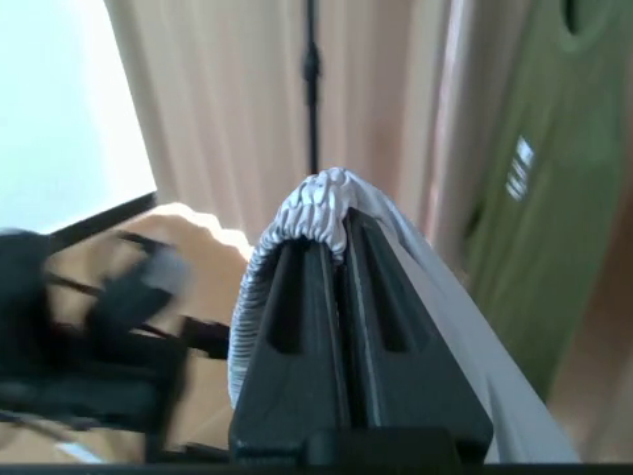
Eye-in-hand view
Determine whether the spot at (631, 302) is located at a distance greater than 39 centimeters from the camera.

Yes

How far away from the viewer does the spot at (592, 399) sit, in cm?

85.0

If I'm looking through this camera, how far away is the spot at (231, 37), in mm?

928

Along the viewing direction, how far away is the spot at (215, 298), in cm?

138.5

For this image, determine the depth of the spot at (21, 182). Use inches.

66.1

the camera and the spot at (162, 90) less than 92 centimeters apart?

No

